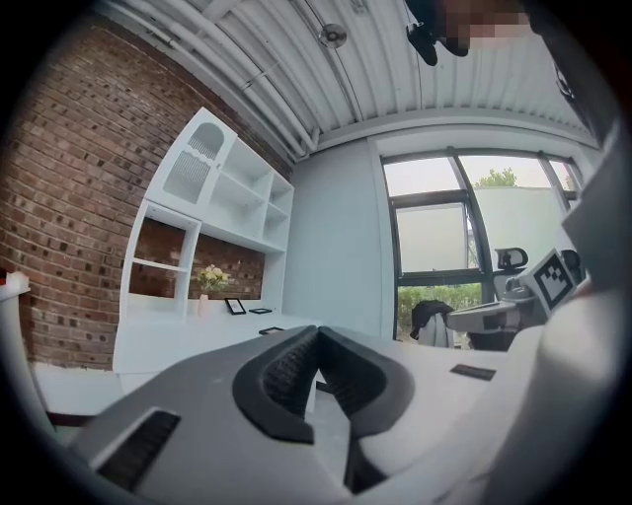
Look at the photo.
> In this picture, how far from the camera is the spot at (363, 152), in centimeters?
I'd estimate 147.0 cm.
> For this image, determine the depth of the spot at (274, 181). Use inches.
About 48.4 in.
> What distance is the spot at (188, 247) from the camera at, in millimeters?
About 626 mm.
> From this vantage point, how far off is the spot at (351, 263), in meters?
It's about 1.243 m away.
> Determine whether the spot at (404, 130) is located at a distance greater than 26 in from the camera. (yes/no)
Yes.
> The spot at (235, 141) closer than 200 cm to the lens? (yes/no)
Yes.
